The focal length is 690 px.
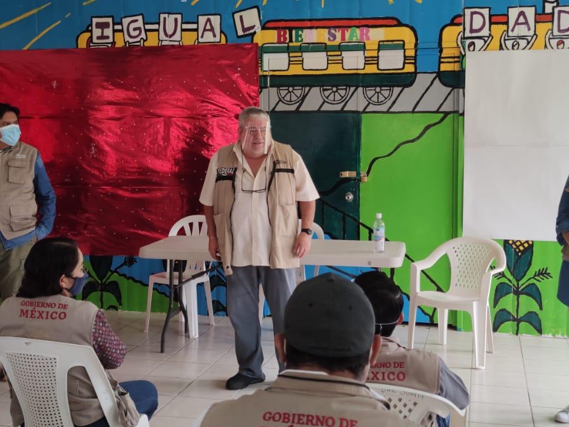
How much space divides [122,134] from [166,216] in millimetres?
753

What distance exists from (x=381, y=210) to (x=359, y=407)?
4030 millimetres

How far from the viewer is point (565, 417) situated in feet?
11.2

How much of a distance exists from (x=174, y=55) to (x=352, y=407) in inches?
179

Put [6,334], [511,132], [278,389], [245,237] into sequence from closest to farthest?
[278,389], [6,334], [245,237], [511,132]

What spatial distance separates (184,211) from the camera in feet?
17.9

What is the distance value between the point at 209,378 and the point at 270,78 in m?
2.34

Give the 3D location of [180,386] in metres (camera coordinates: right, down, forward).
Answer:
(-0.60, 0.99, 3.97)

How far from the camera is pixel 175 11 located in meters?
5.37

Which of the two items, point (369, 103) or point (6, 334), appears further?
point (369, 103)

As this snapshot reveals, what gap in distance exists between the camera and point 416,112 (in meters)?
5.05

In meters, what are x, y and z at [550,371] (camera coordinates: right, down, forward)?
(1.63, 0.97, 4.25)

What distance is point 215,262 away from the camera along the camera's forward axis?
17.9 ft

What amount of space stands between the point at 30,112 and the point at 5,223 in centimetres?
189

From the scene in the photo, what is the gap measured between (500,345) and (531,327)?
0.38 meters

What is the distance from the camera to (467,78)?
4.91 metres

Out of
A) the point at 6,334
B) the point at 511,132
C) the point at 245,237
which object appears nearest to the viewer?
the point at 6,334

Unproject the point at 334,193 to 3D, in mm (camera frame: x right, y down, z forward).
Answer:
(384, -151, 5233)

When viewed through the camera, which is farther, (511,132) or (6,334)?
(511,132)

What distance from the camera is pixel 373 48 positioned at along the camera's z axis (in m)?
5.06

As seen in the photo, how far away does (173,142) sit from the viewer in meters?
5.44

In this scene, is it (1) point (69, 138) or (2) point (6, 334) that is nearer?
(2) point (6, 334)

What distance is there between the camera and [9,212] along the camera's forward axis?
13.2ft
